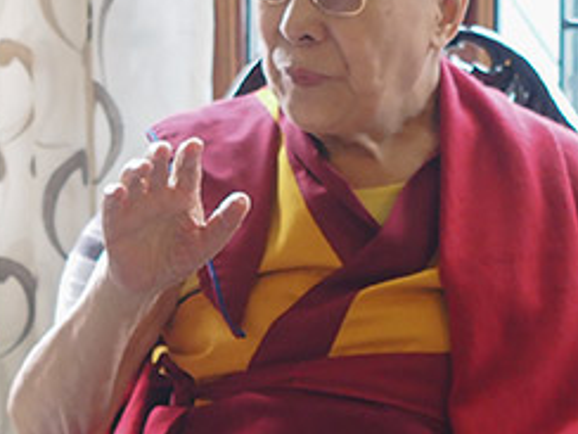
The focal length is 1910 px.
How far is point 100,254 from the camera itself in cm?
229

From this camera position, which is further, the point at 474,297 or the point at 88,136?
the point at 88,136

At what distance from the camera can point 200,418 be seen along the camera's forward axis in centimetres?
216

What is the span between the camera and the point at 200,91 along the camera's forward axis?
288 centimetres

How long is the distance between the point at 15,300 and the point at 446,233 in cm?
88

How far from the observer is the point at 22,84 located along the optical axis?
2.80 metres

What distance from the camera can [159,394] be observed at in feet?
7.43

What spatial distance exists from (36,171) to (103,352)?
0.76 m

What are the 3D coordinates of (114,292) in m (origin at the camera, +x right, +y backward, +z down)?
(-0.19, -2.09, 0.08)

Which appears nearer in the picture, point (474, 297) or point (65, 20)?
point (474, 297)

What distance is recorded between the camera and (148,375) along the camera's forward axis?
2.25 meters

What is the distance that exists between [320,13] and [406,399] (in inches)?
17.6

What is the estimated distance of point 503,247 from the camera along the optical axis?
2.18 metres

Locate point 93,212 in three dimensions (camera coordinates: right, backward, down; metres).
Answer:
(-0.30, -2.92, -0.01)

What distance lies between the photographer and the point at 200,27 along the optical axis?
286 cm

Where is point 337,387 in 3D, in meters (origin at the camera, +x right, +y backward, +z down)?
(0.05, -2.13, 0.19)

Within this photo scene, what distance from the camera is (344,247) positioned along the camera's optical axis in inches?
87.0

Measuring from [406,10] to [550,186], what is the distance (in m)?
0.26

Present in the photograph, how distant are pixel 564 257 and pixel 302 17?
0.40 metres

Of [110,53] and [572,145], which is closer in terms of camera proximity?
[572,145]

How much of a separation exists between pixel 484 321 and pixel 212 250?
32cm
